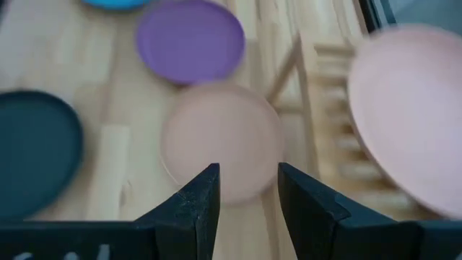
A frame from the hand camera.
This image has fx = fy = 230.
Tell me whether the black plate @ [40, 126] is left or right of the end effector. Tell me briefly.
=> Left, I think.
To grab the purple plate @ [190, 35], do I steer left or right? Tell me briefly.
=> Pretty sure it's left.
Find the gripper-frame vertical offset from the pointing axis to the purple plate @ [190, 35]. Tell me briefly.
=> 0.073 m up relative to the gripper axis.
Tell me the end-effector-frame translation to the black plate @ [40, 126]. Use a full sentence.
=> It's 0.301 m left, 0.061 m down and 0.239 m forward in the gripper's frame.
